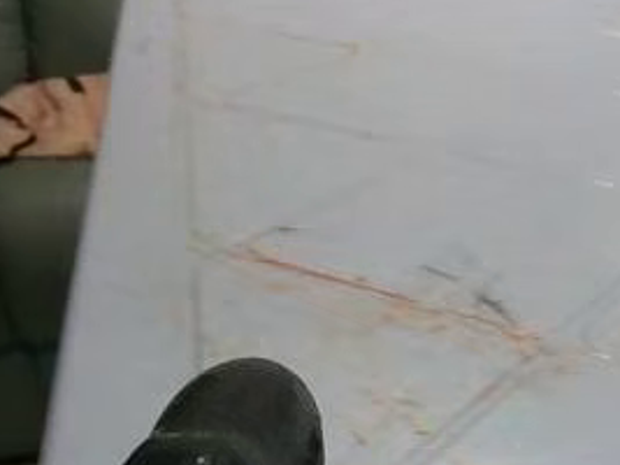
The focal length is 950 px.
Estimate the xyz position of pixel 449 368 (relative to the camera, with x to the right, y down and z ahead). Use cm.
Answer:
(3.8, 3.7, 25.6)

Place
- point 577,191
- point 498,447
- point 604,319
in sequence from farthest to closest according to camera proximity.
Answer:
1. point 577,191
2. point 604,319
3. point 498,447

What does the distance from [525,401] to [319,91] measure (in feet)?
0.86

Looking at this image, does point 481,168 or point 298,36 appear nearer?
point 481,168

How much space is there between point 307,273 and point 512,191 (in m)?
0.10

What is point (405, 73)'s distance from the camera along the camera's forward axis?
49.9 cm

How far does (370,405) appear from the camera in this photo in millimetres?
242

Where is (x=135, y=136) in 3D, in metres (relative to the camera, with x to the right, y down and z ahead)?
(-0.071, -0.039, 0.418)

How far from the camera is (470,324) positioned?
0.28 m

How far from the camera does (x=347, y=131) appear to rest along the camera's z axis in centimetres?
42.1

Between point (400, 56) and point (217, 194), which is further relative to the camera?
point (400, 56)

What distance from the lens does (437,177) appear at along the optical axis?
373 mm

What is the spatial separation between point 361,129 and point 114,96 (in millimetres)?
119

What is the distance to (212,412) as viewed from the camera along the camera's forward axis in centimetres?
9.0

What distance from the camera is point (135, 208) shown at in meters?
0.35

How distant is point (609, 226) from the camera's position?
1.087ft

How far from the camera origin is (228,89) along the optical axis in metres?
0.47

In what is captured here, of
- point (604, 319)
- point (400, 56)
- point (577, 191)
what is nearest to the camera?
point (604, 319)

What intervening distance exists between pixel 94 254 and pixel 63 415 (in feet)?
0.28

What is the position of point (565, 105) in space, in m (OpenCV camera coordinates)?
(0.122, -0.061, 0.451)

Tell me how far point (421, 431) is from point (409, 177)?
6.27 inches

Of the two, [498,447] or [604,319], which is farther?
[604,319]
